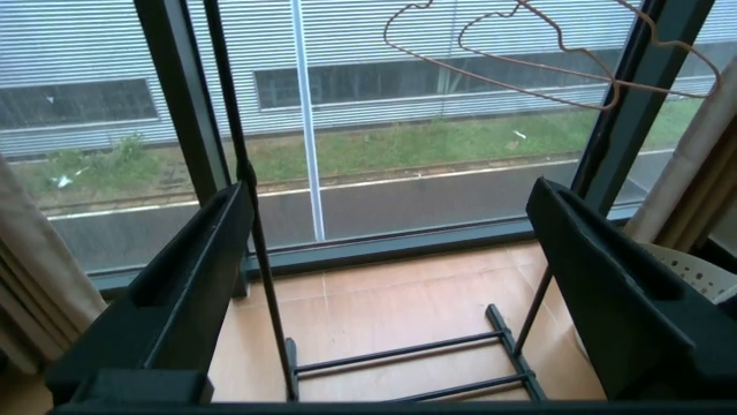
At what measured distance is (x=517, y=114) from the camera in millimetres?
1375

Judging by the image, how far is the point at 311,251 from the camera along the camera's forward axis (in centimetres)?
152.3

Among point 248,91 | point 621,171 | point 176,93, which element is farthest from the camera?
point 621,171

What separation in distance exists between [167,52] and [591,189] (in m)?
1.583

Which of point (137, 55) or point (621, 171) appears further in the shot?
point (621, 171)

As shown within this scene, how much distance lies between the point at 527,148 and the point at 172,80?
4.105 ft

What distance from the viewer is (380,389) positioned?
114.6 centimetres

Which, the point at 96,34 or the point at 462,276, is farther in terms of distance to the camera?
the point at 462,276

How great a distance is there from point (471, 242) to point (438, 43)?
825mm

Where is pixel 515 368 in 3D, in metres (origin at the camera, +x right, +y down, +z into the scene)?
(0.484, 0.524, 1.191)

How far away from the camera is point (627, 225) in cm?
157.6

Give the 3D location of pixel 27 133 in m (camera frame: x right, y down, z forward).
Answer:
(-0.976, -0.206, 1.080)

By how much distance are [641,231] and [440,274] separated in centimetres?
83.8

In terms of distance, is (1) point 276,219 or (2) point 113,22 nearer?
(2) point 113,22

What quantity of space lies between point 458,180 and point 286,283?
2.604 ft

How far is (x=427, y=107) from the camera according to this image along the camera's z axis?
1.288 m

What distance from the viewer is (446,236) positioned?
159.4cm

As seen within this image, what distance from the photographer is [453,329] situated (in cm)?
131.3

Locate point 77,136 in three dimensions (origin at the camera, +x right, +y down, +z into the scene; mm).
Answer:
(-856, -203, 1114)

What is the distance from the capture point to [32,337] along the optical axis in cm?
109.9

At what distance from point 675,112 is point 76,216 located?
7.313ft

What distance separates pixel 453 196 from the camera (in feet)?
5.084

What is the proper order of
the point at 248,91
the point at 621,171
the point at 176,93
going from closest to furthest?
1. the point at 176,93
2. the point at 248,91
3. the point at 621,171
